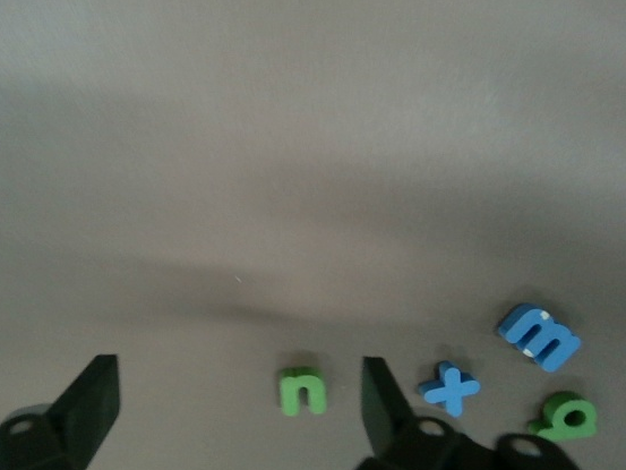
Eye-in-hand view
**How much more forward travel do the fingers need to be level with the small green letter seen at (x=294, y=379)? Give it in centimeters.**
Around 6.0 cm forward.

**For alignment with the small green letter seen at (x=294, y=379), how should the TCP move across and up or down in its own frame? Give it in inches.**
Go 1.0 in right and 1.1 in down.

